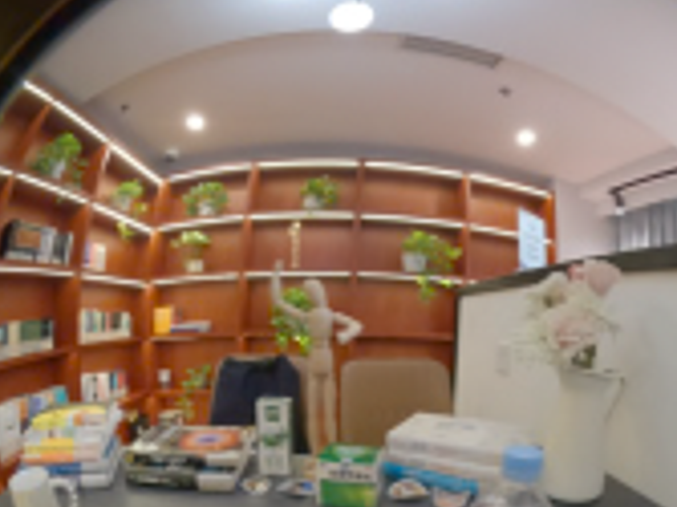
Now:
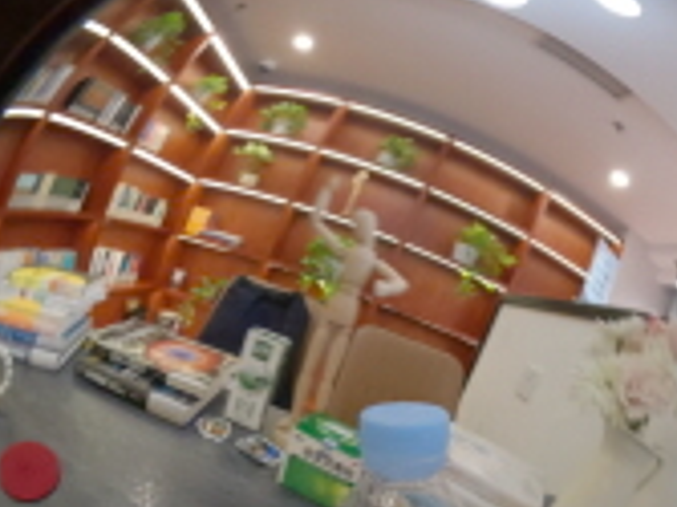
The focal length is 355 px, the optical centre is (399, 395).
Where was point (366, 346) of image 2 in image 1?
[355, 379]
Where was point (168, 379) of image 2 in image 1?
[207, 460]
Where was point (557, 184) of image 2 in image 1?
[473, 165]
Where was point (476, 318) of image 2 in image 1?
[446, 314]
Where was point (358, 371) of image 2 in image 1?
[356, 402]
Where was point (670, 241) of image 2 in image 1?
[596, 173]
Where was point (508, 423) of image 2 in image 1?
[500, 399]
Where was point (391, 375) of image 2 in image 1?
[385, 395]
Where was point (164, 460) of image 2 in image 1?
out of view
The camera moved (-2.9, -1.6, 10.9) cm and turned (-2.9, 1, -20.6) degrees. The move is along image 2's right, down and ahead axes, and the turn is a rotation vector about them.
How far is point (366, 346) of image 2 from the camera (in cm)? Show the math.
In image 1: (355, 379)
Lens distortion: small
With the camera's turn undone = (355, 379) rotated by (2.9, -1, 20.6) degrees = (360, 346)
Shift in x = 360 - 366 = -6 px, too small to triangulate
Depth by eye ≈ 104.7 cm
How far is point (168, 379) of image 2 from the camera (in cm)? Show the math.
In image 1: (207, 460)
Lens distortion: too large to triangulate
Depth by eye ≈ 39.6 cm
